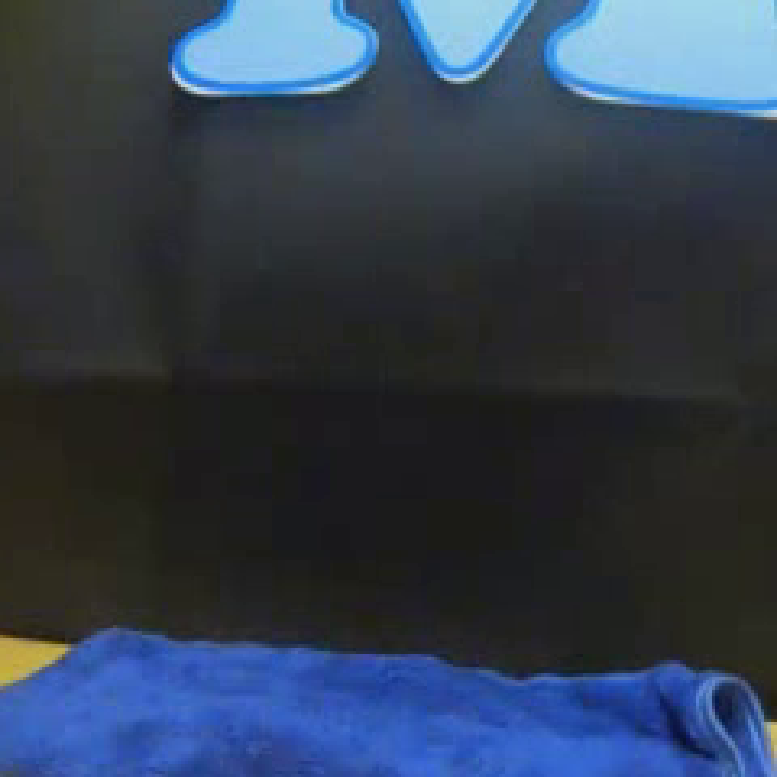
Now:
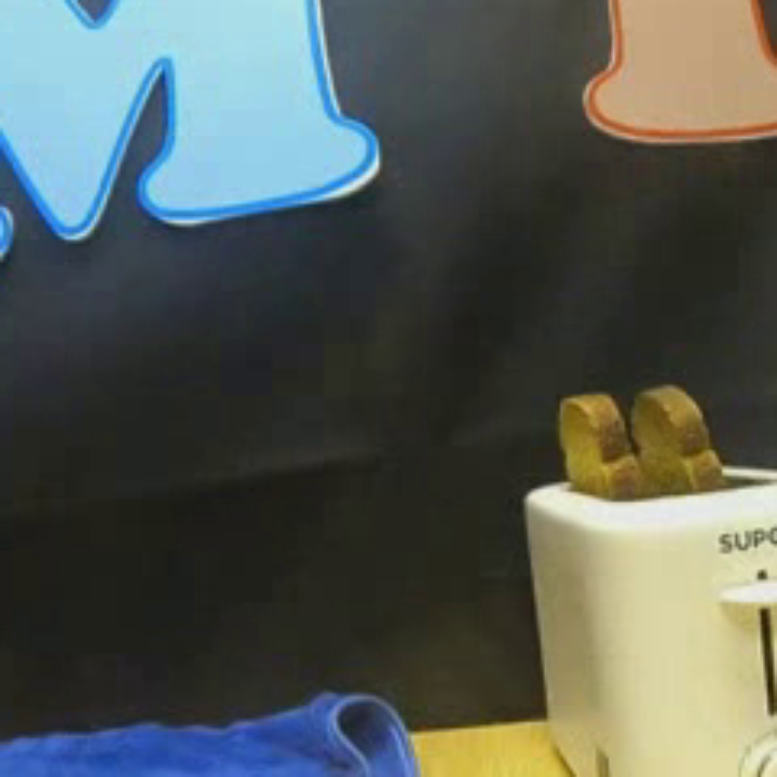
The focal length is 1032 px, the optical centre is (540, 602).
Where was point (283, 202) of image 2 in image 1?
[709, 106]
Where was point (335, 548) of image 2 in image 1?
[669, 498]
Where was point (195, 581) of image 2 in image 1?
[499, 502]
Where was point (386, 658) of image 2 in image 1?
[680, 629]
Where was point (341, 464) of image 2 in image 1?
[702, 408]
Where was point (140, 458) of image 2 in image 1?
[473, 349]
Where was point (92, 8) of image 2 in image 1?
out of view
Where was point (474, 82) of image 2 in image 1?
out of view
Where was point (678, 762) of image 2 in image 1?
out of view
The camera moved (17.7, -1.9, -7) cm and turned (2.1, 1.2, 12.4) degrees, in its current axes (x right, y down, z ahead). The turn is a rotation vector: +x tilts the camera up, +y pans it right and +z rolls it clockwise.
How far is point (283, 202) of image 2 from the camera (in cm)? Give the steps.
In image 1: (709, 106)
Lens distortion: too large to triangulate
Depth by eye ~ 59.1 cm
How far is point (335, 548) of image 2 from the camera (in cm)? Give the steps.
In image 1: (669, 498)
Lens distortion: too large to triangulate
Depth by eye ~ 64.6 cm
